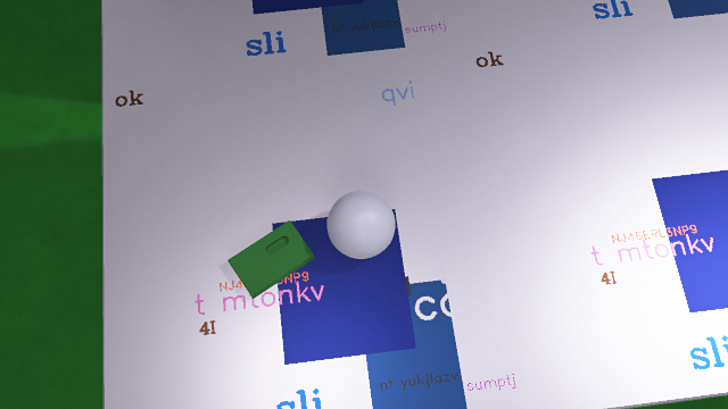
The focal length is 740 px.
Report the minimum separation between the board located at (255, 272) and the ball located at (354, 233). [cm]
2.3

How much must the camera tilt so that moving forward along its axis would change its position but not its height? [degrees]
70

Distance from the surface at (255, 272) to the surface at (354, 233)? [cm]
11.1

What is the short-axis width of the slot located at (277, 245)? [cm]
1.0

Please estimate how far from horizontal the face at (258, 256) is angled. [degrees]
0

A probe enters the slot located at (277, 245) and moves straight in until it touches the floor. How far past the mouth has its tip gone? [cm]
0.5

